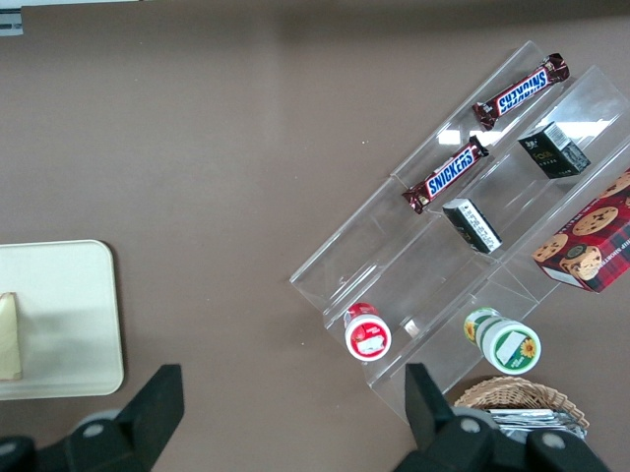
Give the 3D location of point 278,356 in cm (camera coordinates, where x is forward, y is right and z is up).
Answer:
(63.4, -7.0, -20.1)

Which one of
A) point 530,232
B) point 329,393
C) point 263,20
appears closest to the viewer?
point 530,232

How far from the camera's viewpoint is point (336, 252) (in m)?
0.625

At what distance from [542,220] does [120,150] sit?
1.979 ft

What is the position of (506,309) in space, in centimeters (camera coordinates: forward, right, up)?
(51.1, 24.1, -9.9)

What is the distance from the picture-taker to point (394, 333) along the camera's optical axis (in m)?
0.600

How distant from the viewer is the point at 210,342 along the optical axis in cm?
63.4

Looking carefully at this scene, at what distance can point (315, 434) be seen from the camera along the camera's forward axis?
2.127ft

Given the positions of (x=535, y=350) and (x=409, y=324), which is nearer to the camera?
(x=535, y=350)

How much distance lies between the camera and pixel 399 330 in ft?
1.986

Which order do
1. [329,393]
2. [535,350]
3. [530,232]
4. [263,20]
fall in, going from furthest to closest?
[329,393], [263,20], [530,232], [535,350]

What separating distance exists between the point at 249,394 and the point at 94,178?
16.63 inches

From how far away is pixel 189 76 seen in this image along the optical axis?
0.602 metres

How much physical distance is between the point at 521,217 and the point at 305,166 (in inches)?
13.48

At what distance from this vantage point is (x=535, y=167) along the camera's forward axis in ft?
1.983

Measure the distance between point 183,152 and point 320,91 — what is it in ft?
0.765

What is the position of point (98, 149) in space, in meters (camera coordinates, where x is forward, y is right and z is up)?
(0.608, -0.344, 0.129)

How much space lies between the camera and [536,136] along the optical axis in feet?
1.582

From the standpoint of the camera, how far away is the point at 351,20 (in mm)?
599

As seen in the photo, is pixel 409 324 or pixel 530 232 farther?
pixel 409 324

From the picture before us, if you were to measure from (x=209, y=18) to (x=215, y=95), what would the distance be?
113mm

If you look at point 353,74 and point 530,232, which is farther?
point 353,74

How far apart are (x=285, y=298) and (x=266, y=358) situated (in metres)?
0.104
